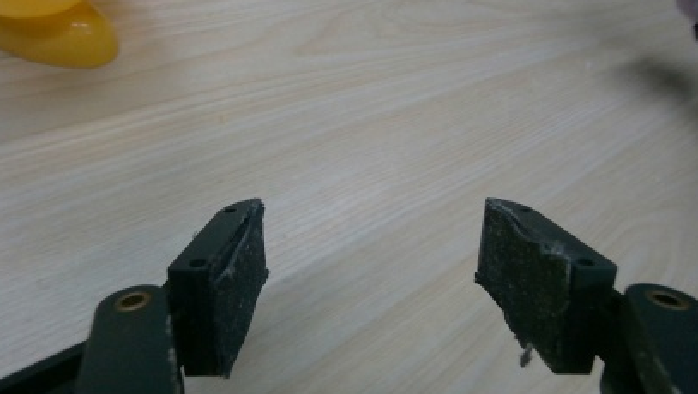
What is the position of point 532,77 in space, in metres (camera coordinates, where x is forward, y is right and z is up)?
(0.253, 0.125, 0.081)

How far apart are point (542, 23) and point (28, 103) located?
344mm

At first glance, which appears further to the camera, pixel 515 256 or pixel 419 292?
pixel 419 292

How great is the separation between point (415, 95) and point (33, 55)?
172 millimetres

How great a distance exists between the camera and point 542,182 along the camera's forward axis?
0.199 meters

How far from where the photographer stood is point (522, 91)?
0.240m

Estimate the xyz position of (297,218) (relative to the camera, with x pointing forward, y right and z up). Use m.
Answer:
(0.145, -0.020, -0.008)

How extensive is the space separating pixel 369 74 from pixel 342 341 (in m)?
0.142

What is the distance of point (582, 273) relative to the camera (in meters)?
0.066

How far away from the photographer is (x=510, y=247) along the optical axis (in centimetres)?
8.6

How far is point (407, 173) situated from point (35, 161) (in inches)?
5.66

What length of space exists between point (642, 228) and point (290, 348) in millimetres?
198

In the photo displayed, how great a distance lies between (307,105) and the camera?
179mm

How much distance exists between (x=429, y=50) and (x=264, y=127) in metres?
0.129

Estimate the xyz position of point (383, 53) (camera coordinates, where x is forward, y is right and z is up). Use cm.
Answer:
(21.9, 2.0, 8.4)

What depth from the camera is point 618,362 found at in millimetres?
63

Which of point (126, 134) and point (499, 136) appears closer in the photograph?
point (126, 134)

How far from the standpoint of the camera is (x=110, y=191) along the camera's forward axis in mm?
129

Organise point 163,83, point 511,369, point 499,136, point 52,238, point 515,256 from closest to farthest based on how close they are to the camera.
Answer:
point 515,256, point 52,238, point 511,369, point 163,83, point 499,136

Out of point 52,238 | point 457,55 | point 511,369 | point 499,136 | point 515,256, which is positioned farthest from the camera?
point 457,55

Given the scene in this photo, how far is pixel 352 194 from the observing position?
0.159 m

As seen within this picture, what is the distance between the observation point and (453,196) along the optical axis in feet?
0.573
